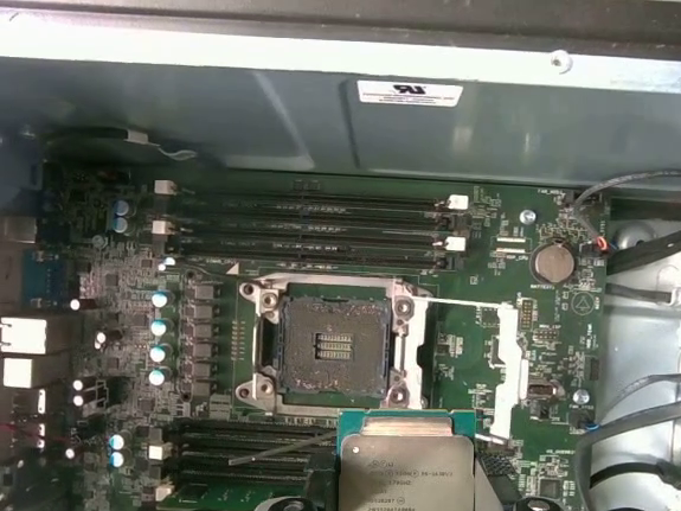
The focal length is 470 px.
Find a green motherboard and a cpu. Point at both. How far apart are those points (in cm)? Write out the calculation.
Green motherboard: at (539, 326), depth: about 25.3 cm
Cpu: at (406, 492), depth: about 14.5 cm
Difference across the image: about 8.9 cm
Depth difference = 25.3 - 14.5 = 10.8 cm
Total distance = sqrt(difference across the image^2 + depth difference^2) = sqrt(8.9^2 + 10.8^2) = 14.0 cm
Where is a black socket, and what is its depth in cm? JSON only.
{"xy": [331, 344], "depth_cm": 25.0}
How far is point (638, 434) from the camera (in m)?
0.266
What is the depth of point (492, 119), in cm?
15.7
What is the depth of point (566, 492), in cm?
25.6
